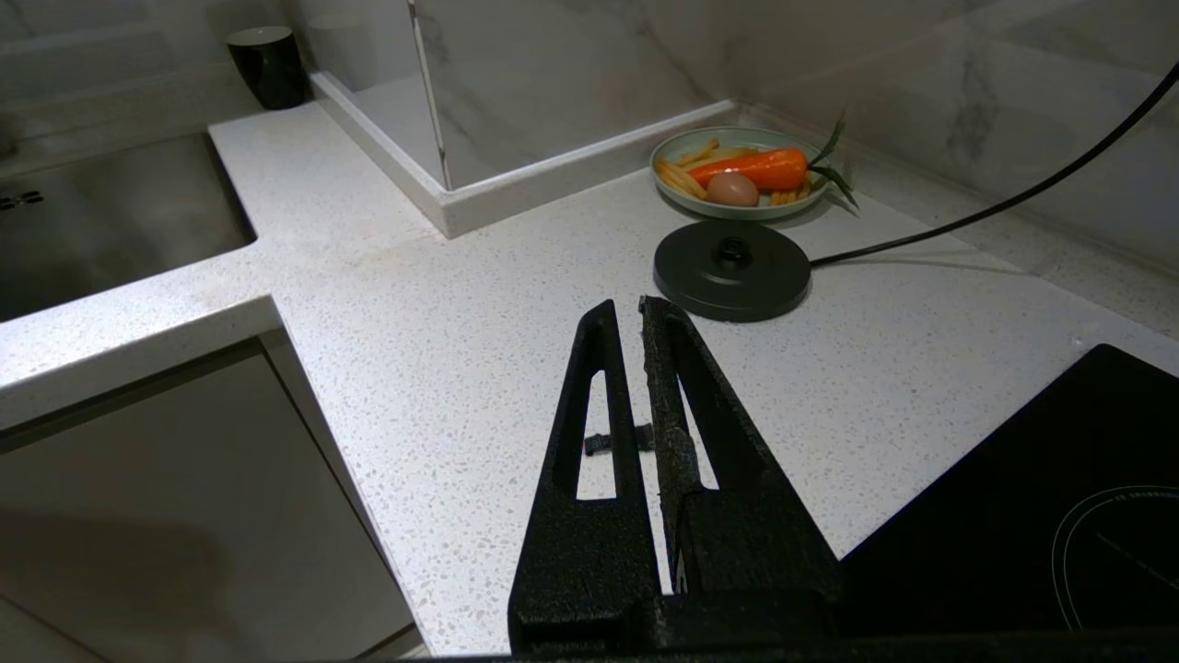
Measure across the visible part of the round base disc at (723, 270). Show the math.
Actual span ≈ 14.0 cm
Edge pixels: (654, 267), (810, 275)
Apparent span = sqrt((810 - 654)^2 + (275 - 267)^2) = 156 px
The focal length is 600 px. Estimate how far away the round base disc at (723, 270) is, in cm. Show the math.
Depth = focal length * actual span / apparent span = 600 * 14.0 / 156 = 53.8 cm
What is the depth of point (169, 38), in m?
0.882
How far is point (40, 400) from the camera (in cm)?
50.2
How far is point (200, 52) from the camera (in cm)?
91.1
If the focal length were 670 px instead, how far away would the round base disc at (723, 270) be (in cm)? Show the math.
Depth = focal length * actual span / apparent span = 670 * 14.0 / 156 = 60.1 cm
